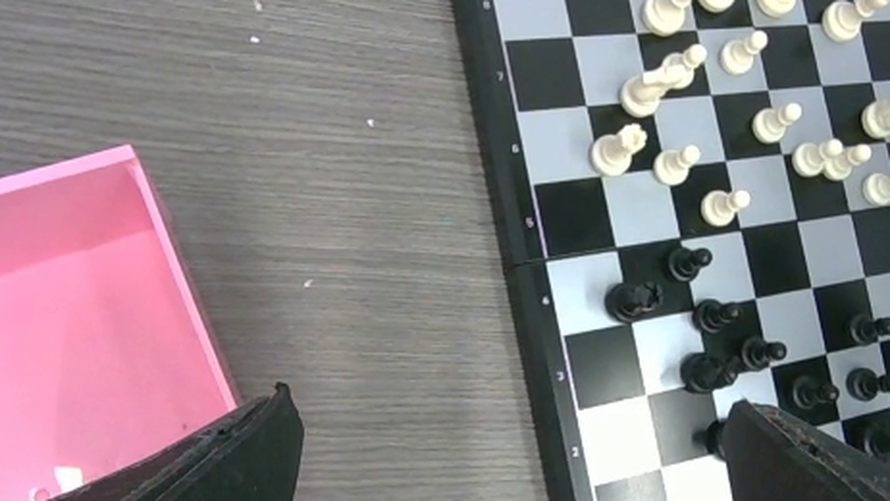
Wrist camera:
**Question:** Of the left or right border of the picture, which does the pink box seen at [62, 336] sit nearer to?
**Answer:** left

**Question:** Which border of the image, right or left, is nearer to the pink box seen at [62, 336]?
**Answer:** left

